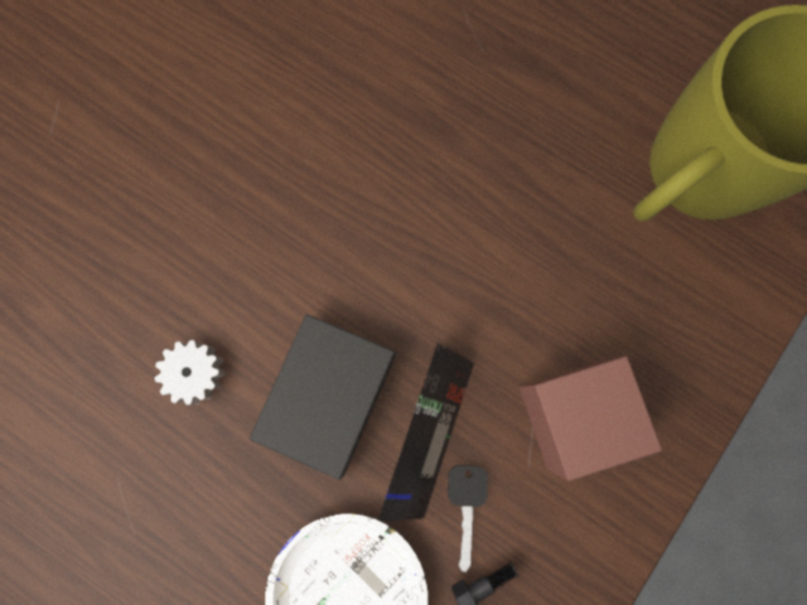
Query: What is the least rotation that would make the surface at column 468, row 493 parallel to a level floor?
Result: 0 deg
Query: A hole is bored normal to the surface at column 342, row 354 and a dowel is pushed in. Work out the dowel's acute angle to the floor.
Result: 90 deg
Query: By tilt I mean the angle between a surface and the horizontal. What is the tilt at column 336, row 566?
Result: 0 deg
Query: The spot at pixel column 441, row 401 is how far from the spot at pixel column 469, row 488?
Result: 2.1 in
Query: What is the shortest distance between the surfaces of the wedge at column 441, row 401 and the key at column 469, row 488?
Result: 0.2 in
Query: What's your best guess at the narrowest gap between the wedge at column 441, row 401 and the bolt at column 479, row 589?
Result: 1.4 in
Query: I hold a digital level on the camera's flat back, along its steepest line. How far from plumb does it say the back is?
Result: 81 deg
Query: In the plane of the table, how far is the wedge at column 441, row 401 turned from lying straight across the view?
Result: 71 deg
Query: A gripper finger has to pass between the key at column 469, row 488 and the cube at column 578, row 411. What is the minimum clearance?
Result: 1.3 in
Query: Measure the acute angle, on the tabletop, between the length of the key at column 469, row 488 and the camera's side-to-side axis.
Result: 86 deg
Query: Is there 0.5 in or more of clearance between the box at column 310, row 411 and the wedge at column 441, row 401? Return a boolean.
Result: True
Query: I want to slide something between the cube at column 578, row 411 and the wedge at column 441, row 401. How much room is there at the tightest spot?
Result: 1.1 in
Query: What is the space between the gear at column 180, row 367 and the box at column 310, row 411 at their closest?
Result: 1.2 in
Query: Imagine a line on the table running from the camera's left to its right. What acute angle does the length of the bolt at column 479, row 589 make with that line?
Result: 30 deg
